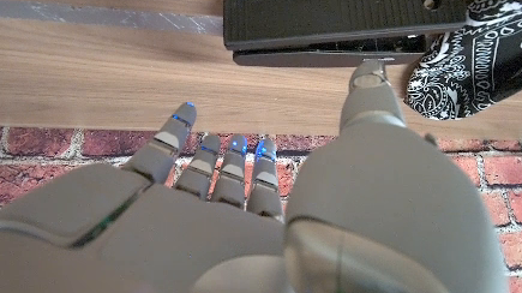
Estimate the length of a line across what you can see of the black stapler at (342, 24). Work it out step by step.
Actual size ~ 15.5 cm
Edge pixels: (223, 35), (465, 13)
Size in the image = sqrt((465 - 223)**2 + (35 - 13)**2) = 243 px
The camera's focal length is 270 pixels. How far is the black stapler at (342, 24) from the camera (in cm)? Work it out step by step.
Distance = focal length * actual size / size in the image = 270 * 15.5 / 243 = 17.2 cm
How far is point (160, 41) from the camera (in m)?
0.231
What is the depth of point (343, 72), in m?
0.290
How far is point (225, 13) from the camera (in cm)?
18.3
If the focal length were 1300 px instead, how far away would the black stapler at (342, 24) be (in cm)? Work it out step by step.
Distance = focal length * actual size / size in the image = 1300 * 15.5 / 243 = 82.9 cm
